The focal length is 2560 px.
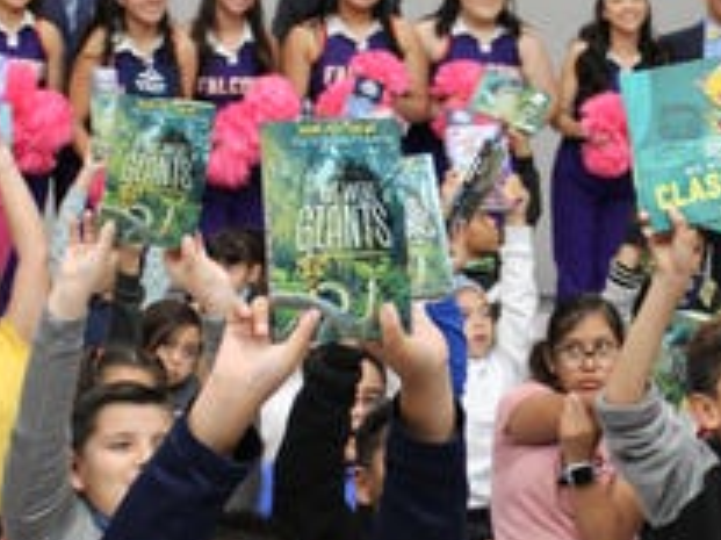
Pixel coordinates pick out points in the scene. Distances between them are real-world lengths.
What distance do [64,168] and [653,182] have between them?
4339 millimetres

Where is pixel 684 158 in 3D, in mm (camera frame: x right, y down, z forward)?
(599, -206, 4710)

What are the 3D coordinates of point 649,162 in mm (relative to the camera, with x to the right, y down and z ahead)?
(533, -199, 4705)

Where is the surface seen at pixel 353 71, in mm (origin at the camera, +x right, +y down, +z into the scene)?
(-21, -640, 8276)

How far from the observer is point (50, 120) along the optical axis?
817 cm

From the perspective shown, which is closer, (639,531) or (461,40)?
(639,531)

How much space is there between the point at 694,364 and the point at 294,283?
1.79 m

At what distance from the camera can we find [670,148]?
4.71m

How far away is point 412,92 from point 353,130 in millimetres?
5626

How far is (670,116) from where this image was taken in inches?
186

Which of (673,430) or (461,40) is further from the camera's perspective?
(461,40)

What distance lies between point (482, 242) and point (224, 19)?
7.10 feet

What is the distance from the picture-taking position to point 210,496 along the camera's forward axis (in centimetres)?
246

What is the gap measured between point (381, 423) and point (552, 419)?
5.06ft

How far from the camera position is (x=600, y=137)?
8983 millimetres

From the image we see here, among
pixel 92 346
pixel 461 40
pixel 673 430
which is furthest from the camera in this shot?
pixel 461 40

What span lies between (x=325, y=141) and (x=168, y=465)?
0.75m

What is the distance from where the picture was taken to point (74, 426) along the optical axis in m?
4.27

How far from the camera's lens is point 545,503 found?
6.19 m

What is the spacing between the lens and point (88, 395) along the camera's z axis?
4305 mm

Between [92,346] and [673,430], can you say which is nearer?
[673,430]

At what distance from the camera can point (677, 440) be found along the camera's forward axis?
179 inches

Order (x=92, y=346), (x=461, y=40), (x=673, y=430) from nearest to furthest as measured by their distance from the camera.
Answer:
(x=673, y=430)
(x=92, y=346)
(x=461, y=40)
